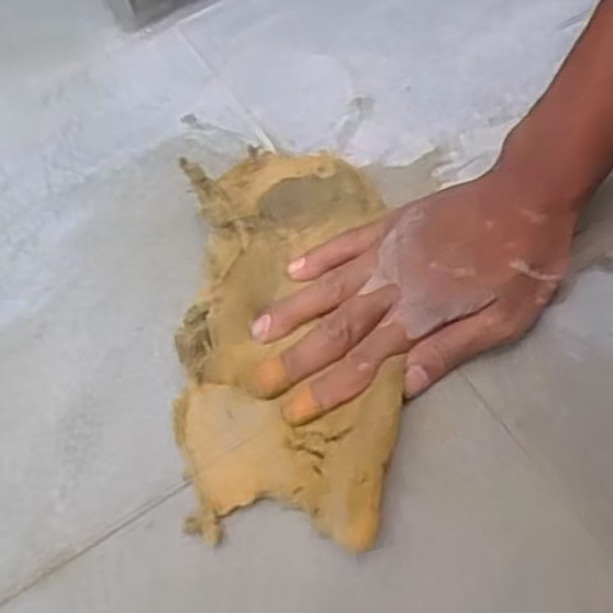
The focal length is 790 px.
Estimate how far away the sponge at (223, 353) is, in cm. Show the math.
Endpoints: (332, 154), (322, 534)
Physical span ≈ 19.9 cm
Span in pixels = sqrt((332 - 322)^2 + (534 - 154)^2) = 380 px
Distance from the camera = focal length * physical span / span in pixels = 790 * 19.9 / 380 = 41.4 cm
